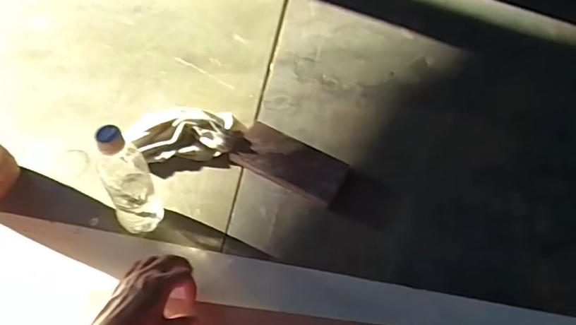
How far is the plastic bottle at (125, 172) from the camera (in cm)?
56.7
